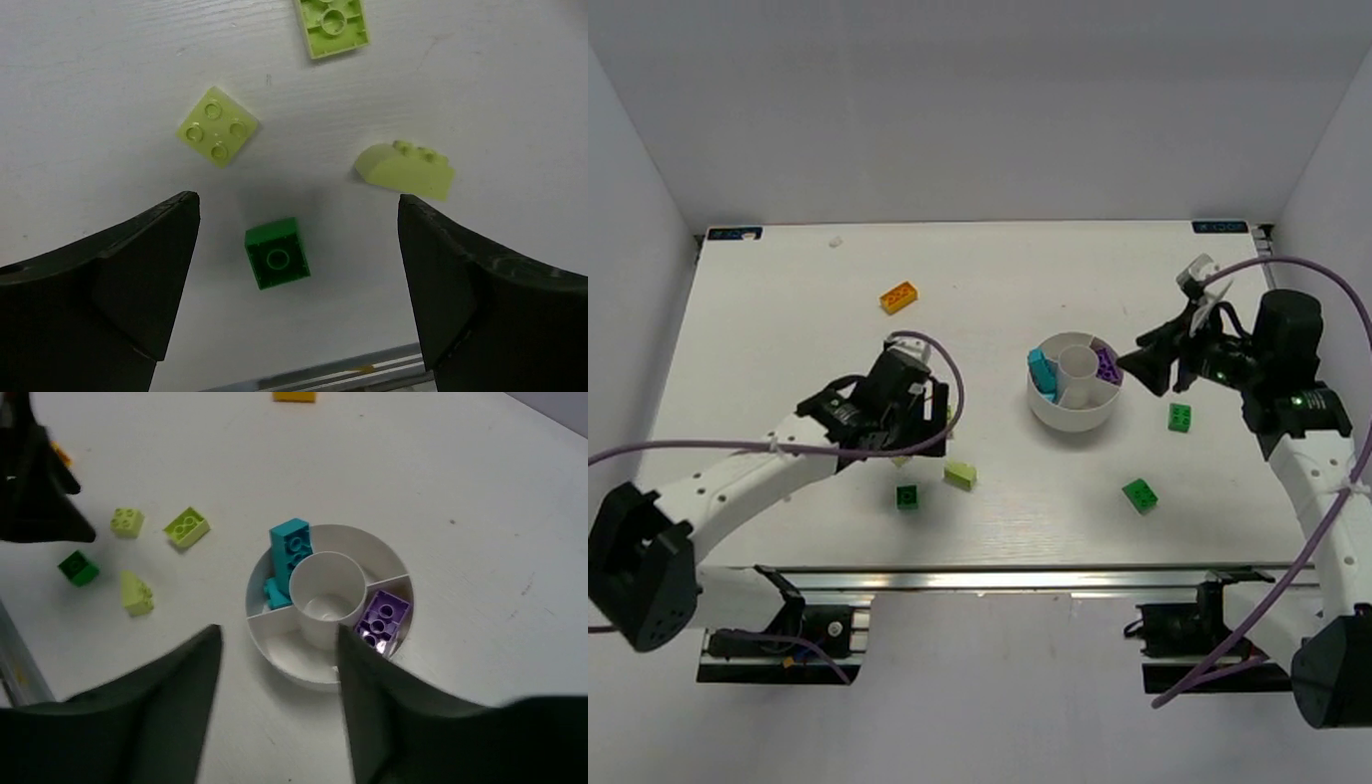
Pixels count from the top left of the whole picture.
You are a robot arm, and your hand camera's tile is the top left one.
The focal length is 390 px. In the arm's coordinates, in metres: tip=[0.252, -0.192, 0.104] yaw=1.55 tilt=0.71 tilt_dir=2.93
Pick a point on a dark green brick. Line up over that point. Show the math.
Dark green brick: at (276, 253)
Where the gripper would land: (279, 157)
Offset right in the picture ≈ -0.003 m
Offset up in the picture ≈ -0.055 m
Picture right, in the arm's axes = (cos(yaw), sin(yaw)) = (cos(1.55), sin(1.55)) = (0.021, 1.000)
Picture up, in the arm's axes = (-sin(yaw), cos(yaw)) = (-1.000, 0.021)
Move = offset right × picture right + offset up × picture up = -0.003 × (0.021, 1.000) + (-0.055) × (-1.000, 0.021) = (0.055, -0.004) m
Target = tip + move = (0.252, -0.192) + (0.055, -0.004) = (0.307, -0.196) m
Distance to move = √(0.055² + (-0.004)²) = 0.055 m
Lined up before the move (within 0.02 m)? 0.055 ≥ 0.02, so no
